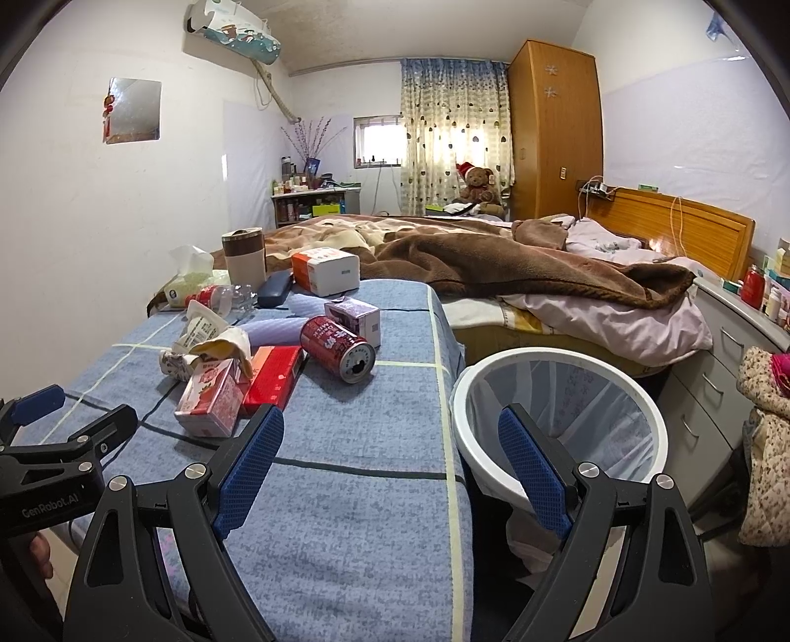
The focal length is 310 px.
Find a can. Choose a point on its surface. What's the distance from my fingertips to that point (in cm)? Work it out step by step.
Where the fingertips would meet: pixel (389, 411), depth: about 12.9 cm
Can: pixel (344, 353), depth: about 30.0 cm
Ahead = object depth - fingertip depth = 30.0 - 12.9 = 17.1 cm
Right of the fingertips: about -4.4 cm
Down from the fingertips: about -1.1 cm
Straight-line distance = sqrt(ahead^2 + right^2 + down^2) = sqrt(17.1^2 + (-4.4)^2 + (-1.1)^2) = 17.7 cm
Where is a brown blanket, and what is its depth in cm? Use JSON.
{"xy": [467, 257], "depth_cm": 79.1}
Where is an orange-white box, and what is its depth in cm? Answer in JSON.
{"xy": [322, 270], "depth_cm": 52.8}
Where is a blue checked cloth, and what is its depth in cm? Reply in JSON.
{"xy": [341, 549], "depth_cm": 15.7}
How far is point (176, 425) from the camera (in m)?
0.248
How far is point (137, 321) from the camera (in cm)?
117.7
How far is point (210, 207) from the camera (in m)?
1.656
